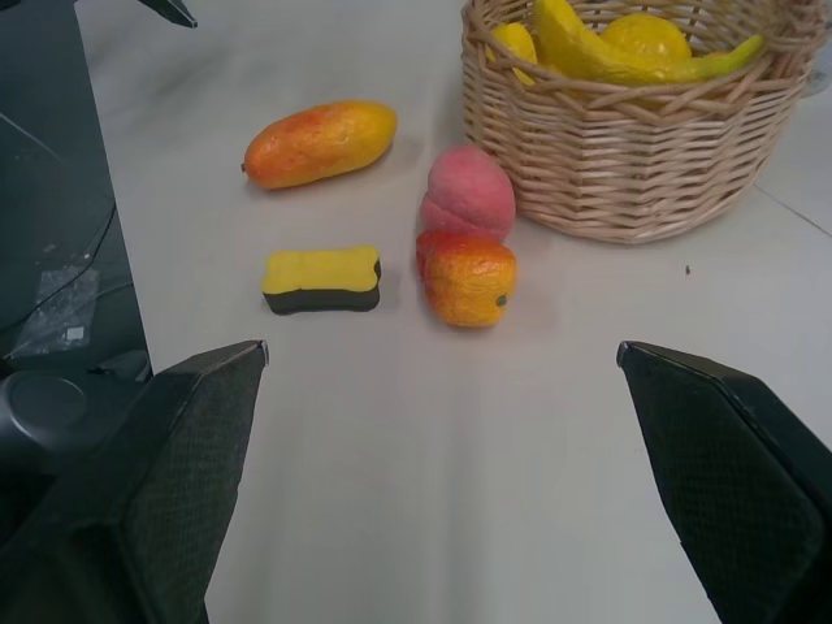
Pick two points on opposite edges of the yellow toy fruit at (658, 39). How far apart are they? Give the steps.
Actual span ~ 6.0 cm
Opposite edges: (610, 23), (689, 49)
Apparent span = sqrt((689 - 610)**2 + (49 - 23)**2) = 83 px
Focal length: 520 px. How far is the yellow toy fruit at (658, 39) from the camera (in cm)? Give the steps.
Depth = focal length * actual span / apparent span = 520 * 6.0 / 83 = 37.6 cm
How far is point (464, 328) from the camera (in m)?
0.298
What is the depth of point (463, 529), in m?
0.236
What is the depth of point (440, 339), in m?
0.296
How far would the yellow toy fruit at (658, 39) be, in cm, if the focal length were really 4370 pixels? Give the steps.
Depth = focal length * actual span / apparent span = 4370 * 6.0 / 83 = 315.9 cm
